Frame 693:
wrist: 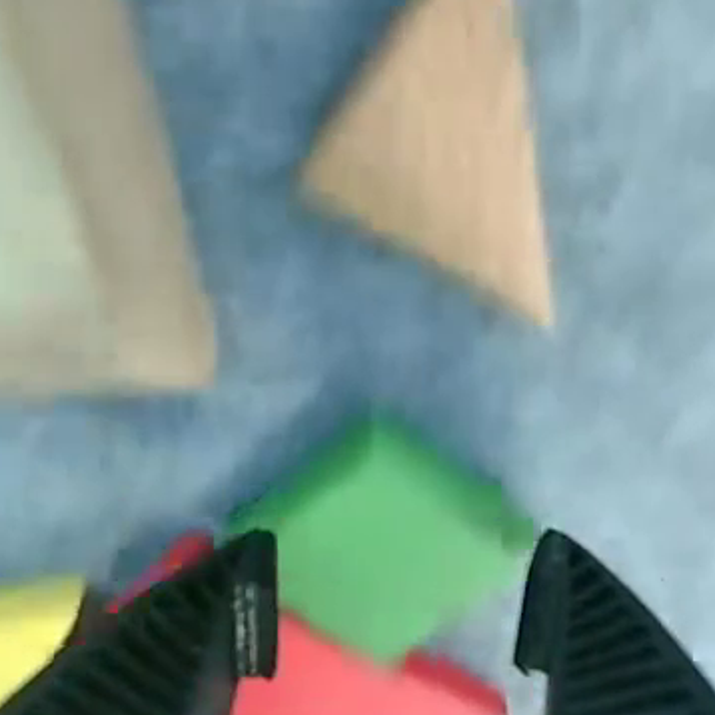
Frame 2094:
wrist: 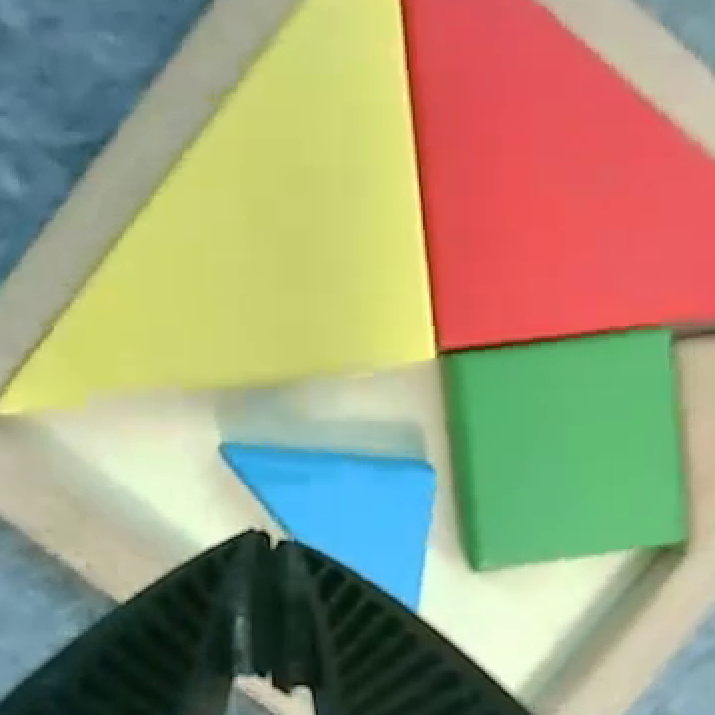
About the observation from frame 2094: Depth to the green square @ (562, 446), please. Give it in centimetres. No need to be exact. About 14 centimeters
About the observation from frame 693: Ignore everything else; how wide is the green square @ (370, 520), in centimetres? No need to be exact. About 4 centimeters
